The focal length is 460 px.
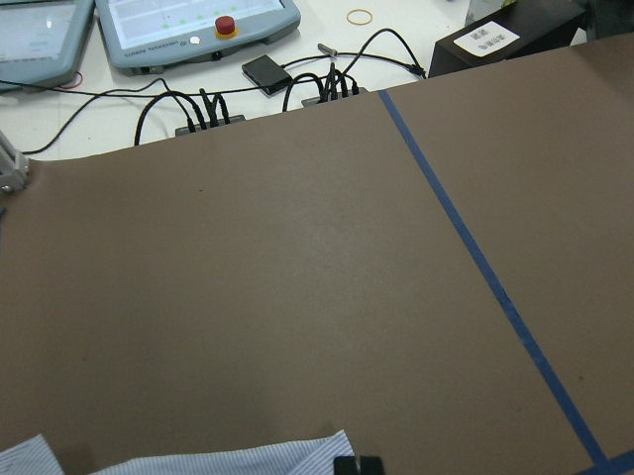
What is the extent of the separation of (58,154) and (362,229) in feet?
1.46

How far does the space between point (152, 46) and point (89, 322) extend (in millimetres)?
486

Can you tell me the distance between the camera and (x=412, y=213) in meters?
0.42

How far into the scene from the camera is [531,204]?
421 millimetres

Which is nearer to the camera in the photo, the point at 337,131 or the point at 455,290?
the point at 455,290

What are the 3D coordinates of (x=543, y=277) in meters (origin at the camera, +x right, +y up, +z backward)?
(0.186, -0.034, -0.379)

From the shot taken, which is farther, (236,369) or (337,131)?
(337,131)

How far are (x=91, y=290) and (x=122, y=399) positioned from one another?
0.324 ft

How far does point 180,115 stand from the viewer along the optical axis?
2.116ft

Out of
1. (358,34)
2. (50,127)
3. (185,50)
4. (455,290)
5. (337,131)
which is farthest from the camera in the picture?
(358,34)

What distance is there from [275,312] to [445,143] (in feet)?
0.81

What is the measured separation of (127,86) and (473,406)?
0.63 metres

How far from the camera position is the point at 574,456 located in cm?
30.3

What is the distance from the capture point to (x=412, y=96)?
505 millimetres

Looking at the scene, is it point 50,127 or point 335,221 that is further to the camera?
point 50,127

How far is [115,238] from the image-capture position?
1.332ft

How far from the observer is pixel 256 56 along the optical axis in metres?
0.71

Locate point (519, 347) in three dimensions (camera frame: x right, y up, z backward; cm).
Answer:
(15.2, -8.5, -34.6)

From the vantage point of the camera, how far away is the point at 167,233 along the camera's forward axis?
40.9 centimetres

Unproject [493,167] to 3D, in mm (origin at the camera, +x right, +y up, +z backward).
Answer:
(171, 67, -447)

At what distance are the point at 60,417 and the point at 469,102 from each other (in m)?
0.47

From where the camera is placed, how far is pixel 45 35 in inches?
27.69

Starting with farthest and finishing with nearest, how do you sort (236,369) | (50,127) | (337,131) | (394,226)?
(50,127) > (337,131) > (394,226) > (236,369)
